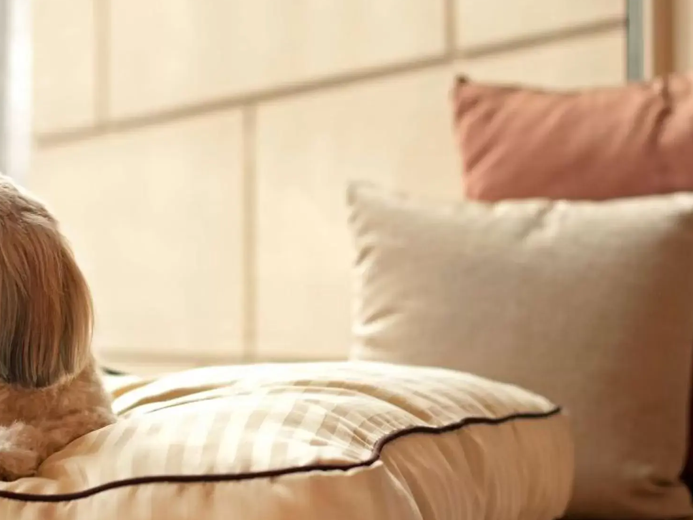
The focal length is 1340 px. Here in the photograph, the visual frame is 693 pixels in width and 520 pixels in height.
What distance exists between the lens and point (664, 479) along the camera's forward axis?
1.89 m

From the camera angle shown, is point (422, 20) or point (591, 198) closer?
point (591, 198)

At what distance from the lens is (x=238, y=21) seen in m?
3.14

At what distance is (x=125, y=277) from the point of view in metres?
3.48

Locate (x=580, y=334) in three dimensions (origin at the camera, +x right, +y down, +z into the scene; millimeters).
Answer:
(330, 105, 1920)

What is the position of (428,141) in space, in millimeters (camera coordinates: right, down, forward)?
(162, -234, 2688)

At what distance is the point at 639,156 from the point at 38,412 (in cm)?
109

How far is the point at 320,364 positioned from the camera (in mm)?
1585

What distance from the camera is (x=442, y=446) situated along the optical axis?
1.38 metres

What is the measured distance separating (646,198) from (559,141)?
0.67ft

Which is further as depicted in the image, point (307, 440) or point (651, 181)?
point (651, 181)

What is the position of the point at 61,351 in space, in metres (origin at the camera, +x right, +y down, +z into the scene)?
(-0.30, 0.10, 1.41)

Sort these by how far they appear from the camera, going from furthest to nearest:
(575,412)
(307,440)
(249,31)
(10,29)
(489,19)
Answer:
(10,29) → (249,31) → (489,19) → (575,412) → (307,440)

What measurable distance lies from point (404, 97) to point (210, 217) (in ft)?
2.23

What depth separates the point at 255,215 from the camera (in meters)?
3.07

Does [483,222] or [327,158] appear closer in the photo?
[483,222]

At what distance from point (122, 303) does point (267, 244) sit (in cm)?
64

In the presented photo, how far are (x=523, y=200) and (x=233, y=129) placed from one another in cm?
116

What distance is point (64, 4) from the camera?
3714 millimetres

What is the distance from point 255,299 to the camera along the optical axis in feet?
10.1

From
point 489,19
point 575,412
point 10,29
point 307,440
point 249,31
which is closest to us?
point 307,440

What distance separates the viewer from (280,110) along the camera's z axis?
9.91ft

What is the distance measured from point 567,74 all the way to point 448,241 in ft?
1.91
